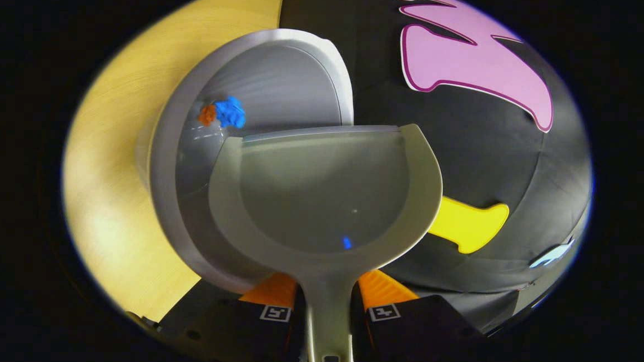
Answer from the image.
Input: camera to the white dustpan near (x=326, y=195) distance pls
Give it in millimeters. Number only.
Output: 169
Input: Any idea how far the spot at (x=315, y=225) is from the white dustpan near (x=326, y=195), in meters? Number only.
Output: 0.035
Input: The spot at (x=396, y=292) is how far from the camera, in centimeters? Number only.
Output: 8.2
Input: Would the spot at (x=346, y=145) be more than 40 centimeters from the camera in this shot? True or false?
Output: false
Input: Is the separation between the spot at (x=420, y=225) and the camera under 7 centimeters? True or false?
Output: false
